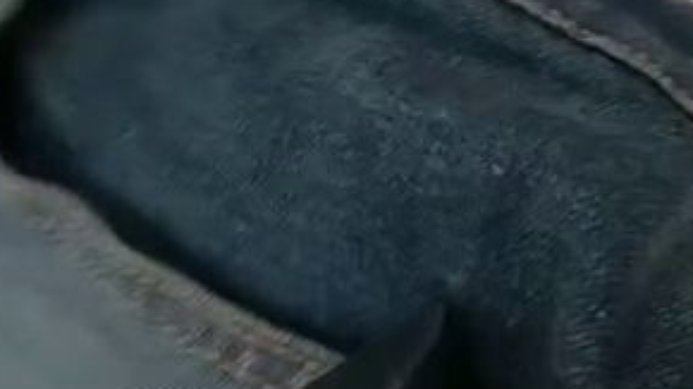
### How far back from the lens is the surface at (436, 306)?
4.5 inches

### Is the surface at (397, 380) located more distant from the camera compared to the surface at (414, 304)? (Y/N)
N

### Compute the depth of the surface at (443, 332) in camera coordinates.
3.8 inches

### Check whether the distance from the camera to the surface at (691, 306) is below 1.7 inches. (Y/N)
N

